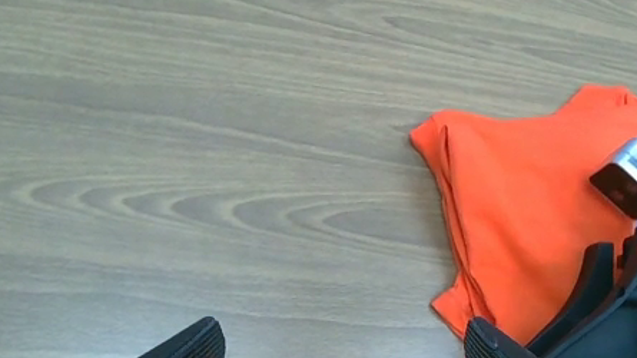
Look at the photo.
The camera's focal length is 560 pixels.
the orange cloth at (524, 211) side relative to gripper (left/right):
right
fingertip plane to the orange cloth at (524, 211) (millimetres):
169
